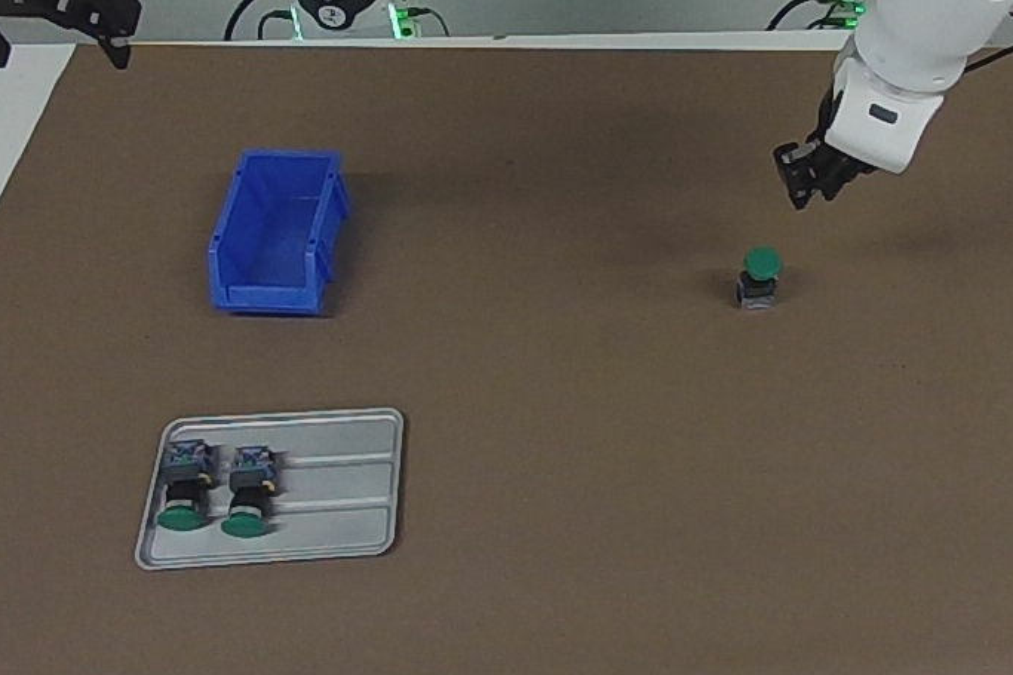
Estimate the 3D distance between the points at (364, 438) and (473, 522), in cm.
14.2
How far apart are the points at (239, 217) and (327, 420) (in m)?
0.254
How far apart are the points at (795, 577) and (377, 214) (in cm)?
60.8
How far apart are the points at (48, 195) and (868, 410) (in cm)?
97.0
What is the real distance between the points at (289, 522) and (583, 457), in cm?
28.3
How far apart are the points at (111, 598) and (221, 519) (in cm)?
11.2
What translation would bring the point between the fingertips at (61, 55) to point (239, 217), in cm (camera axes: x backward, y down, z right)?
-28.6, 12.5, 2.0
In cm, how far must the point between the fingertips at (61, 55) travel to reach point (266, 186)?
35.6
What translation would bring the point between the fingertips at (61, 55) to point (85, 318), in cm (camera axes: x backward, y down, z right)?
-26.9, 23.4, -14.0
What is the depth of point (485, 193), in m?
1.095
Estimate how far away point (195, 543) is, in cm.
84.6
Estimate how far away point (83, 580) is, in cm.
82.9
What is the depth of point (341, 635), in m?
0.806
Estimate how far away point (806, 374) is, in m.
0.963
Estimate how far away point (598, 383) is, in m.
0.951
